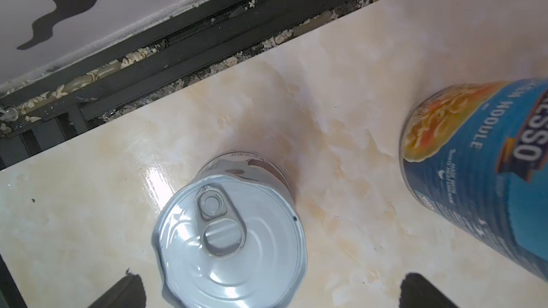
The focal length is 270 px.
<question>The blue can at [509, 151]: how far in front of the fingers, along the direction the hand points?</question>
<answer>~0.029 metres</answer>
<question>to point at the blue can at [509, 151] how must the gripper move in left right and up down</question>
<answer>right by 0.094 metres; up by 0.036 metres</answer>
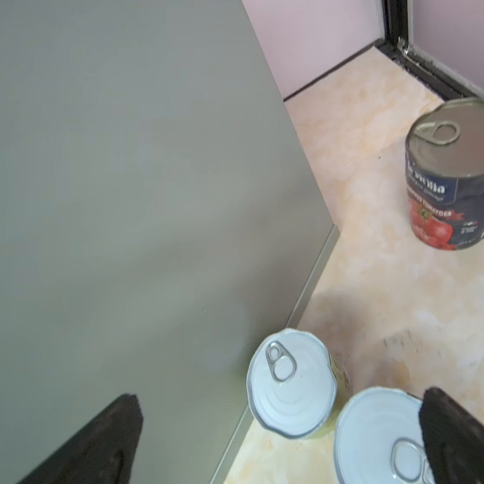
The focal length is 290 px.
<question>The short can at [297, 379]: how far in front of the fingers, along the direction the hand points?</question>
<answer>~0.095 metres</answer>
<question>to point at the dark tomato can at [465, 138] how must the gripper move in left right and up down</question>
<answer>right by 0.142 metres; up by 0.053 metres</answer>
